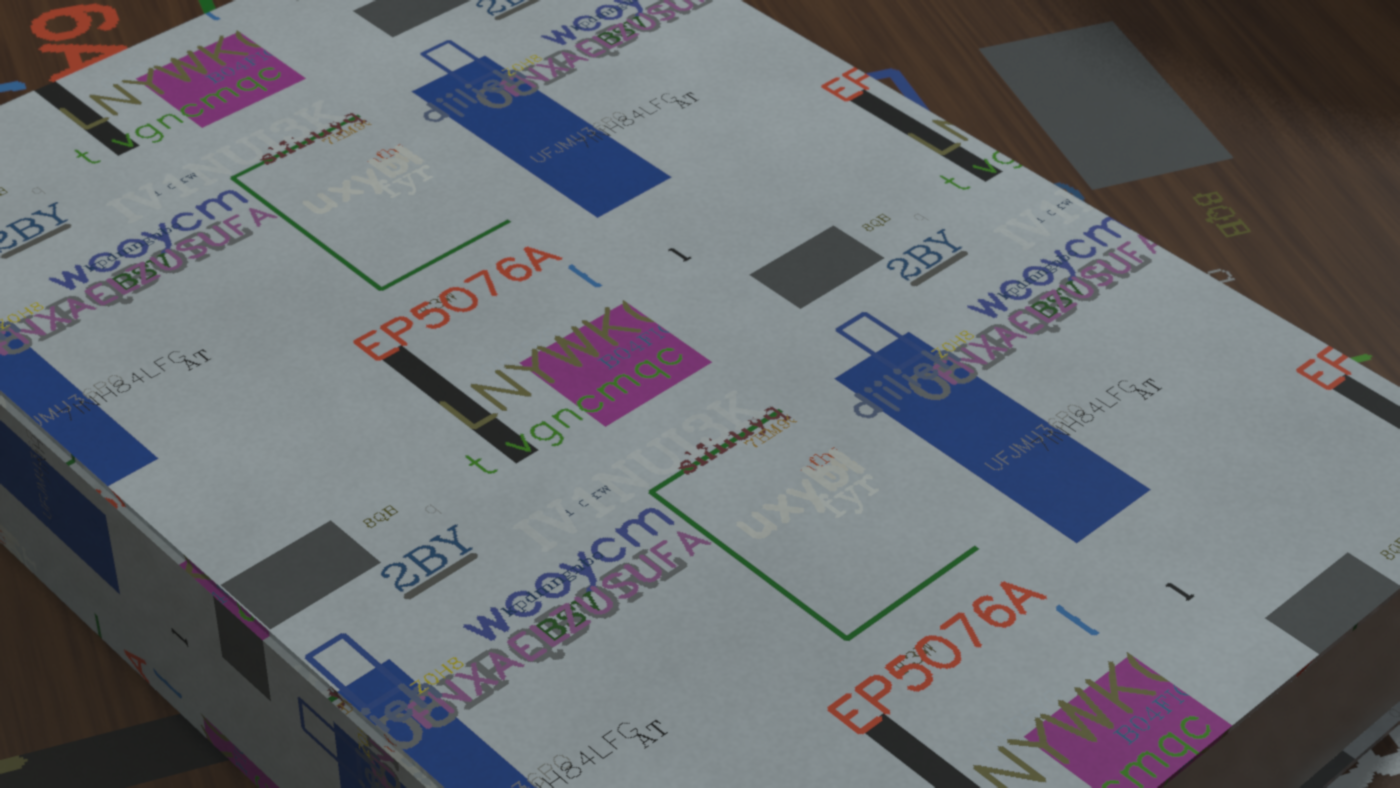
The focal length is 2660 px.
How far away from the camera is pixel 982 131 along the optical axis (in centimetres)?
45.0

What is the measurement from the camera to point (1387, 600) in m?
0.323

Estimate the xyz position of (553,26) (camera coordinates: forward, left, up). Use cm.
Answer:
(41.3, 2.3, 5.7)

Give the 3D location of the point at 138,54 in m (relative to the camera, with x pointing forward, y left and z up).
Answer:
(0.406, 0.086, 0.052)

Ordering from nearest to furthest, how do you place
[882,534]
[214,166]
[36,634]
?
[882,534] → [36,634] → [214,166]

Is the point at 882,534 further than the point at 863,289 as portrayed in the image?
No

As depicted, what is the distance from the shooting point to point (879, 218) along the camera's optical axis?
0.378 metres

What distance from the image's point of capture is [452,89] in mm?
400

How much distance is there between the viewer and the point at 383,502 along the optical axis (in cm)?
33.2

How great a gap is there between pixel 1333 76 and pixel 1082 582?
17.3cm

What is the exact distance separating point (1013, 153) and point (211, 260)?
145 millimetres

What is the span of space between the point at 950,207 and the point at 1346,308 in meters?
0.076

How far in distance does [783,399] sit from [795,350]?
0.010m

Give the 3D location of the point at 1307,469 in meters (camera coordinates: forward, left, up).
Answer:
(0.340, -0.078, -0.010)

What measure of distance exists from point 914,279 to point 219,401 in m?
0.096

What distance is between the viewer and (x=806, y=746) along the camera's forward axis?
0.303 metres

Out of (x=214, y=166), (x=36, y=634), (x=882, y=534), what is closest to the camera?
(x=882, y=534)

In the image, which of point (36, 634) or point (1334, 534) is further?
point (36, 634)

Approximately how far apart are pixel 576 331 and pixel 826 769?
8.3 centimetres

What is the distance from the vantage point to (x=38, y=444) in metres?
0.343

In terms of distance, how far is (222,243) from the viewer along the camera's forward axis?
0.371m

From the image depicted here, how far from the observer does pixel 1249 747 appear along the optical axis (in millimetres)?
320
